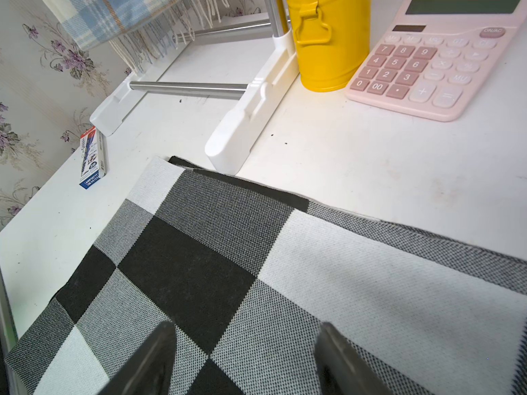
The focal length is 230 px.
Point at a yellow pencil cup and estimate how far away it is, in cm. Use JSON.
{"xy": [330, 24], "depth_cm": 24.6}
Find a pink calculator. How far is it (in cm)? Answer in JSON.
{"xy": [427, 65], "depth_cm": 24.3}
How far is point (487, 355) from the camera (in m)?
0.14
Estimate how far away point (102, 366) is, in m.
0.23
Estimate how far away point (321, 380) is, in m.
0.09
